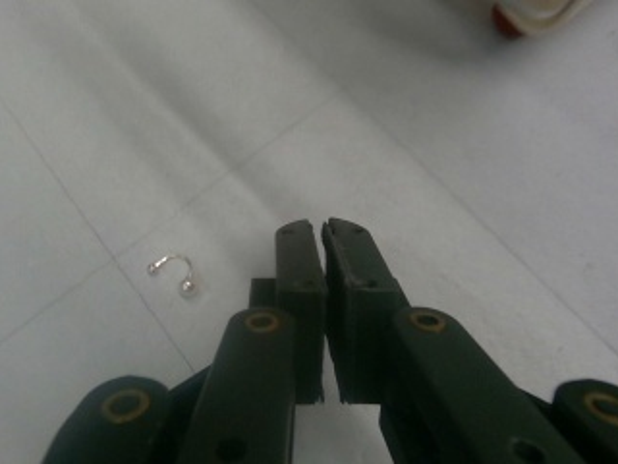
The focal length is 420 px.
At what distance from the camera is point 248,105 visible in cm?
13.9

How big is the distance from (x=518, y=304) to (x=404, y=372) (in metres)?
0.074

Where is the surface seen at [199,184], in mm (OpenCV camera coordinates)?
(-34, -15, 130)

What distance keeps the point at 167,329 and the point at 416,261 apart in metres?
0.075

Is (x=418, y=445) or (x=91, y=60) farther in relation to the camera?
(x=91, y=60)

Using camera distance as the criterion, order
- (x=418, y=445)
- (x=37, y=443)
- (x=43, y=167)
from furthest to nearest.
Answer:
(x=43, y=167)
(x=37, y=443)
(x=418, y=445)

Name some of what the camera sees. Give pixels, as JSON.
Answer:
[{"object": "tiny silver horseshoe ring", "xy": [172, 269]}]

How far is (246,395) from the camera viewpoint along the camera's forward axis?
0.180 feet

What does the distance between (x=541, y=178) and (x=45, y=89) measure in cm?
16.7

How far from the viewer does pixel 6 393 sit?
0.359ft

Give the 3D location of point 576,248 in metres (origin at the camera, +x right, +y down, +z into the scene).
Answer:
(0.080, 0.005, 0.130)

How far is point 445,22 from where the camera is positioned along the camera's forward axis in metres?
0.153

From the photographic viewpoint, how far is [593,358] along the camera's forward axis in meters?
0.121

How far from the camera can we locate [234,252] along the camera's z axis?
124 mm

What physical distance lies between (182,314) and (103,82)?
0.085m

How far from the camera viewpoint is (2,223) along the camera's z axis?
0.123m

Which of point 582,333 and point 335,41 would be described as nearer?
point 582,333

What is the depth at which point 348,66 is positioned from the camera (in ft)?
0.477
